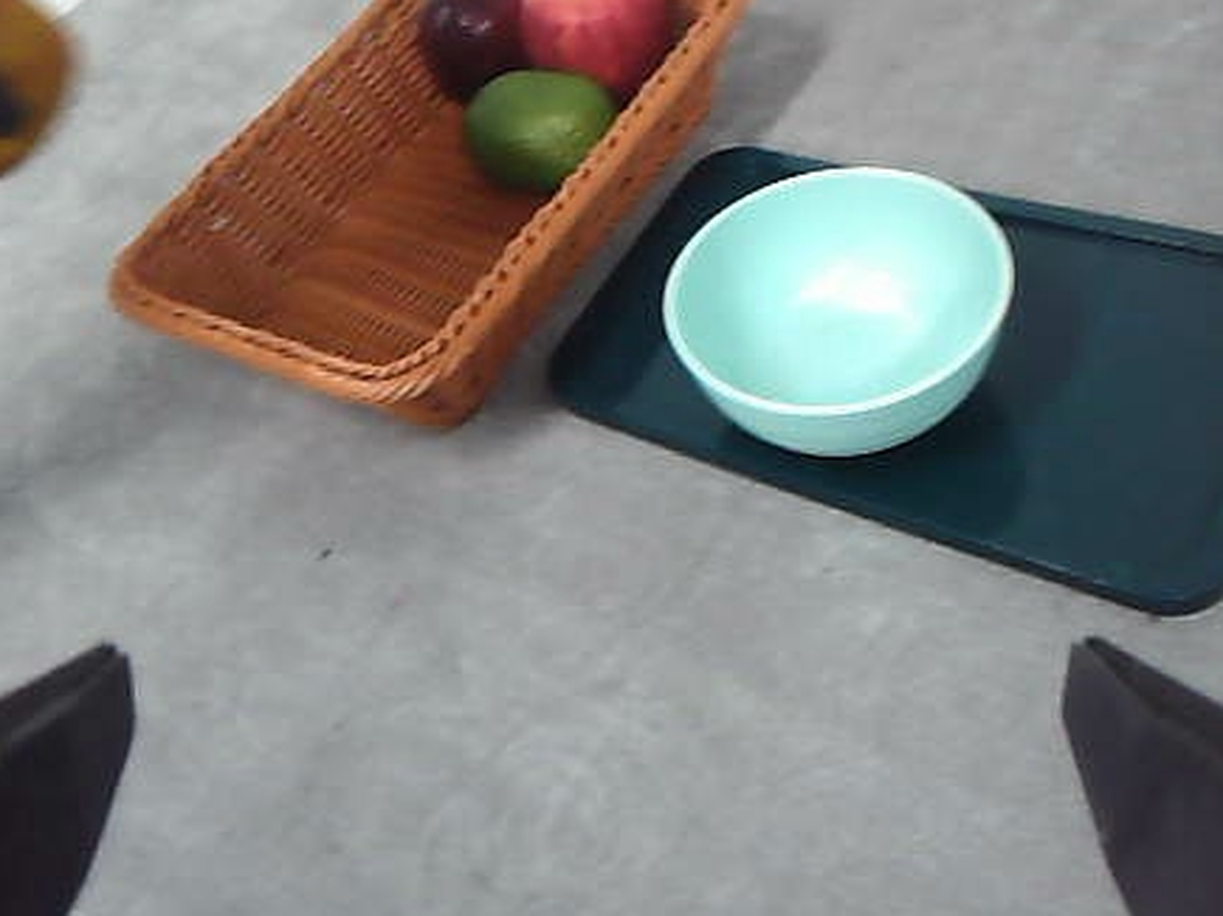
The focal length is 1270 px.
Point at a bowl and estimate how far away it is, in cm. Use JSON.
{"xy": [841, 305], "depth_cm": 49.5}
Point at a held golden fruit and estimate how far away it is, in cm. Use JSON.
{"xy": [21, 35], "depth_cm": 43.0}
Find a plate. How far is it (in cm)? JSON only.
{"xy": [1165, 407], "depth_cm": 44.4}
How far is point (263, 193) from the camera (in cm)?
59.5
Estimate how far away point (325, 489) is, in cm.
52.2
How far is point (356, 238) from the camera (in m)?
0.61
